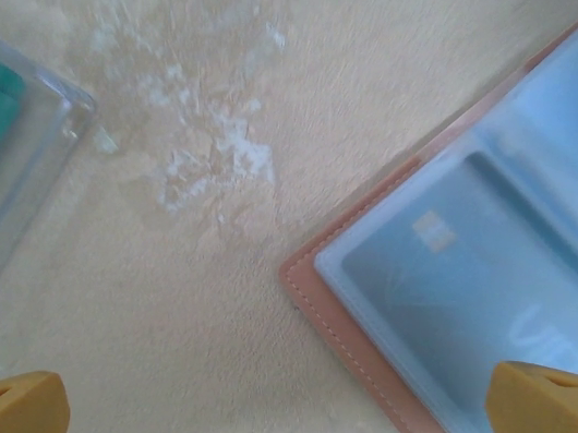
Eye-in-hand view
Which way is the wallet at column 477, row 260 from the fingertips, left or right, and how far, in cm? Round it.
right by 6
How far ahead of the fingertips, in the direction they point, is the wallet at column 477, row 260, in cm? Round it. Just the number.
4
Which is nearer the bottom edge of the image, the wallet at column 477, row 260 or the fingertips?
the fingertips
